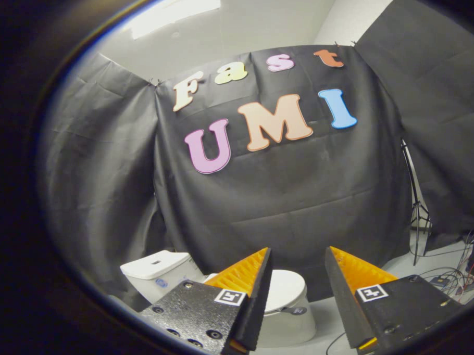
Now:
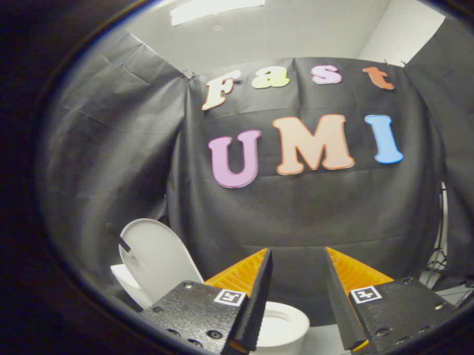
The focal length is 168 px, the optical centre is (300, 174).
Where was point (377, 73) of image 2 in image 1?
[327, 54]
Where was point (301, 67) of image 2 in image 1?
[257, 59]
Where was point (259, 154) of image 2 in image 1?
[229, 139]
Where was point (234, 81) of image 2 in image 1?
[198, 81]
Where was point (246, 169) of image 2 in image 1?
[221, 154]
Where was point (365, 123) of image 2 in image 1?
[319, 98]
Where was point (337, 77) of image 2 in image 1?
[290, 63]
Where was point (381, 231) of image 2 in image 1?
[352, 189]
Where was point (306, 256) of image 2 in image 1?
[289, 222]
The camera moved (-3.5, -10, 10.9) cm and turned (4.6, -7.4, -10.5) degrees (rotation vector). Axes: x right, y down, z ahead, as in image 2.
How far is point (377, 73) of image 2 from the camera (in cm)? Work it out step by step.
Same point in image 1: (327, 54)
Lens distortion: too large to triangulate
Depth by eye ≈ 91.3 cm
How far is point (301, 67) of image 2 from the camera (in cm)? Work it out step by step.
Same point in image 1: (257, 59)
Lens distortion: too large to triangulate
Depth by eye ≈ 93.3 cm
